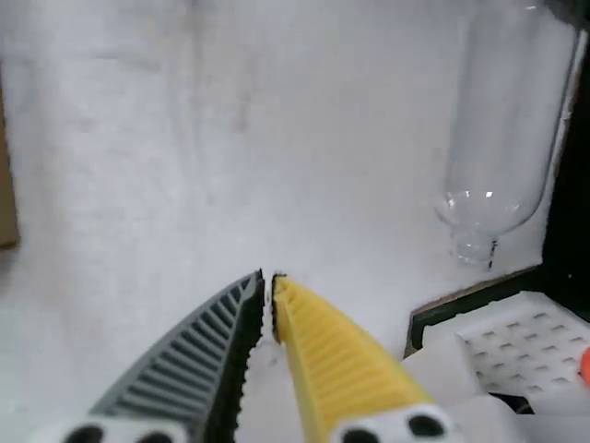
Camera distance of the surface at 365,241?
approx. 201 millimetres

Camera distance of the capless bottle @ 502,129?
approx. 184 millimetres

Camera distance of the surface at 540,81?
approx. 178 millimetres

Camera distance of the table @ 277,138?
approx. 195 millimetres

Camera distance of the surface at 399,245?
approx. 198 millimetres

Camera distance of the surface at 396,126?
approx. 186 millimetres

